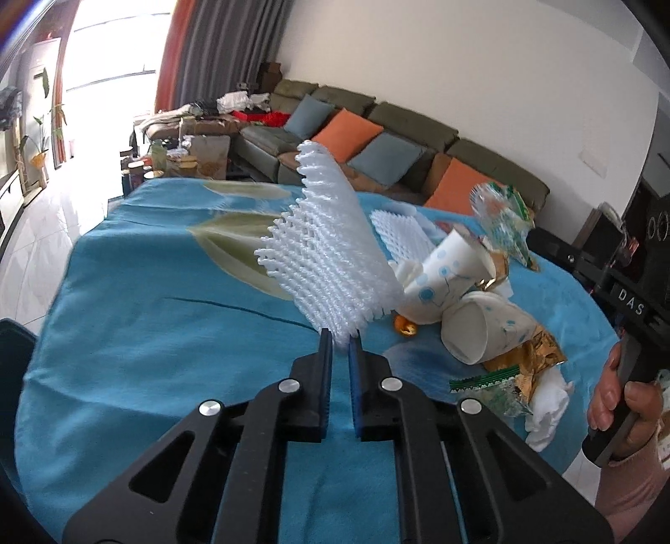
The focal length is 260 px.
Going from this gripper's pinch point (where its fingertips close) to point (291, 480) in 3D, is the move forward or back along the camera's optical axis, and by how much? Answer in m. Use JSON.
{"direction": "back", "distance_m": 0.025}

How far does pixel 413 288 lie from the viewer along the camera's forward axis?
0.234 m

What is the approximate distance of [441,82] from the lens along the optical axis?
4.789 ft

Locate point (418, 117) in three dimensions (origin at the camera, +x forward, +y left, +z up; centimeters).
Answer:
(161.2, -59.6, 112.3)

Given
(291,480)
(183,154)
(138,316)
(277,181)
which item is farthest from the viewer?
(277,181)

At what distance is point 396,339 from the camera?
218mm

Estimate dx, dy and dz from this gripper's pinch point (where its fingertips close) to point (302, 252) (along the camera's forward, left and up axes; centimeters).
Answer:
(2.6, 2.2, 4.4)

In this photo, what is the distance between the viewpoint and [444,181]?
54.58 inches

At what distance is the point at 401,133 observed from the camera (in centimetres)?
167.1

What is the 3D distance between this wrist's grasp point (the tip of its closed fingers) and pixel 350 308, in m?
0.017

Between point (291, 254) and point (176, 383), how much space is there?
11.2 cm

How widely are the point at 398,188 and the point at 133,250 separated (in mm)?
1577

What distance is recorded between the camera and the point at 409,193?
154.3 centimetres

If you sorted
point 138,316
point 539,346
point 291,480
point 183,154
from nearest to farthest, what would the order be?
point 291,480 < point 138,316 < point 539,346 < point 183,154

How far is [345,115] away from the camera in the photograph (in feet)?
5.823

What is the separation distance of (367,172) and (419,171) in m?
0.346

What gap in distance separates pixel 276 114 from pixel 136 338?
263.6 centimetres

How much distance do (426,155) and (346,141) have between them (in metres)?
0.606

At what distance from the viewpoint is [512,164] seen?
1276 millimetres

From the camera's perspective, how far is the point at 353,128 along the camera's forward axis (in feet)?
5.633

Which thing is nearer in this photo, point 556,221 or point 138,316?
point 138,316

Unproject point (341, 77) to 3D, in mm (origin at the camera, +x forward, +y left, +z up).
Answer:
(2076, -34, 1924)

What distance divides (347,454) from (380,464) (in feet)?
0.075

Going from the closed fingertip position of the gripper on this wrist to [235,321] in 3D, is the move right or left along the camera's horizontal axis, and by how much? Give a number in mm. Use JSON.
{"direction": "left", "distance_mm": 76}

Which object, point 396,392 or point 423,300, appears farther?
point 423,300

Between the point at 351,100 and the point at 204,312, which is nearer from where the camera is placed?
the point at 204,312

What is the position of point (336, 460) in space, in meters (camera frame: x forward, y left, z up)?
(0.122, 0.001, -0.115)
